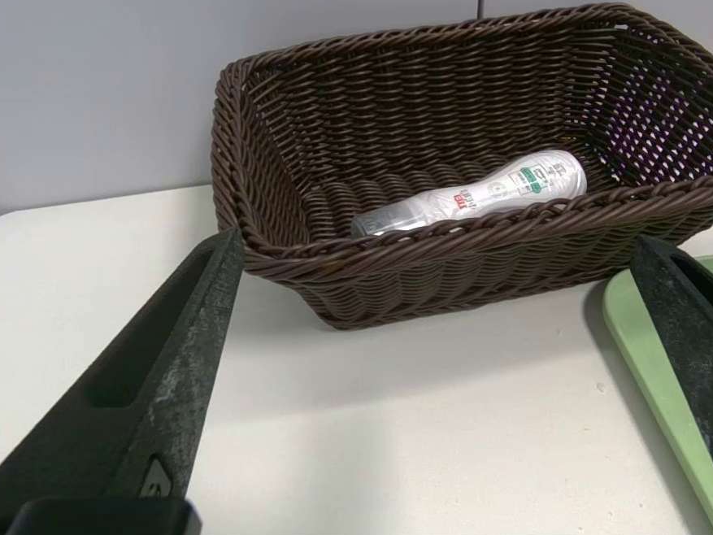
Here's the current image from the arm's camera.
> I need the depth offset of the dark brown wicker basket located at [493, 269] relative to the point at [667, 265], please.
The dark brown wicker basket located at [493, 269] is more remote from the camera than the point at [667, 265] by 180 mm.
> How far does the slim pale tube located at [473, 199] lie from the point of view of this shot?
Measured from the camera, the slim pale tube located at [473, 199] is 311 mm away.
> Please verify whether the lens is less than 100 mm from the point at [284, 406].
Nope
